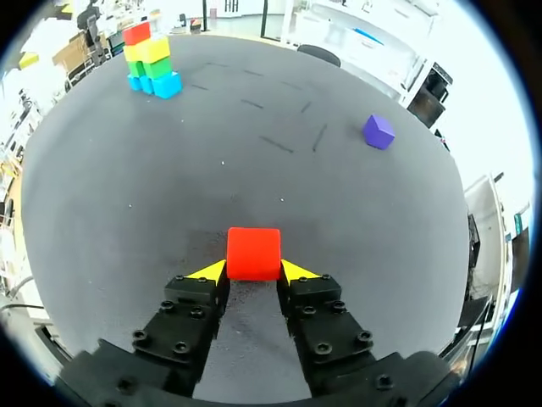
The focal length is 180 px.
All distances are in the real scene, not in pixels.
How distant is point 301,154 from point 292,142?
18mm

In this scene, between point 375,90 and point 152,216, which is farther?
point 375,90

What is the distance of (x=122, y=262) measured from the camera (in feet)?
0.35

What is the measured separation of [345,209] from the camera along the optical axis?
0.472 ft

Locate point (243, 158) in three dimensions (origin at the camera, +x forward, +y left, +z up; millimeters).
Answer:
(157, 15, 36)

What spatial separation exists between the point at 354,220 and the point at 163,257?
0.519 ft

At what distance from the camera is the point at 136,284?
0.10 meters

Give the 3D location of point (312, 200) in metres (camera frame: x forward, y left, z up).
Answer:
(0.145, -0.043, -0.002)

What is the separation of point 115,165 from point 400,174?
33.4cm

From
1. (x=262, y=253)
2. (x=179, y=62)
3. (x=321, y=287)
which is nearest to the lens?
(x=321, y=287)

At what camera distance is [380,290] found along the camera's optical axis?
11.3cm

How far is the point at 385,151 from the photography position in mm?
187

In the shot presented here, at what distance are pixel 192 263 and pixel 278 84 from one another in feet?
0.83

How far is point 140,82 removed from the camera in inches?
7.65

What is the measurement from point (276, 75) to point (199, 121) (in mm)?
159

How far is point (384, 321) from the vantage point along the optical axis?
0.10m

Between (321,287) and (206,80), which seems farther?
(206,80)

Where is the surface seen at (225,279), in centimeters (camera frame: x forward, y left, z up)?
(9.4, 2.0, -4.7)

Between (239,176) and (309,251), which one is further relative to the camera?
(239,176)

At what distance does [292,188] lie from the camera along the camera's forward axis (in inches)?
5.83

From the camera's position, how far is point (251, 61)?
0.865 feet

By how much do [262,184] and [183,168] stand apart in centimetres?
7.1

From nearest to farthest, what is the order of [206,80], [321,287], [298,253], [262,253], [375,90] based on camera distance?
[321,287] < [262,253] < [298,253] < [206,80] < [375,90]
